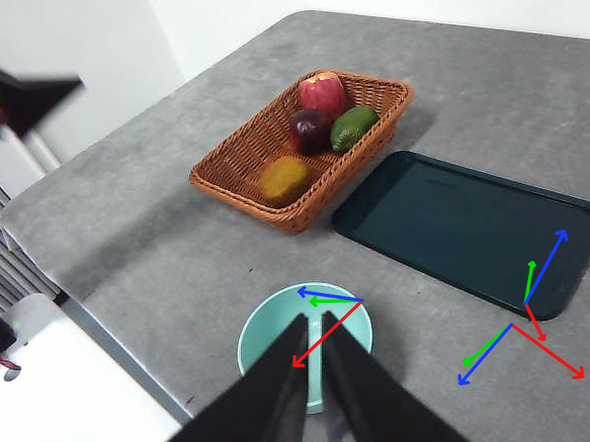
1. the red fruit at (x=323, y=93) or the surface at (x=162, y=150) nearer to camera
The red fruit at (x=323, y=93).
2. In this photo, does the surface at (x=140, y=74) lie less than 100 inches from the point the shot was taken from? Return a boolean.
True
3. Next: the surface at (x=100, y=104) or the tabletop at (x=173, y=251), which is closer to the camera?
The tabletop at (x=173, y=251).
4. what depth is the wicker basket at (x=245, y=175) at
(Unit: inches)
25.8 inches.
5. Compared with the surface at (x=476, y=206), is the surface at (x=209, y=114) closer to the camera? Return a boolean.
False
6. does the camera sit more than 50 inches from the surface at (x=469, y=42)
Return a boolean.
False
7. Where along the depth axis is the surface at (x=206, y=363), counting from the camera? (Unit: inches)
18.5 inches.
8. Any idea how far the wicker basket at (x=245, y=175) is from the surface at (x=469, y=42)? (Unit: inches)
18.1 inches.
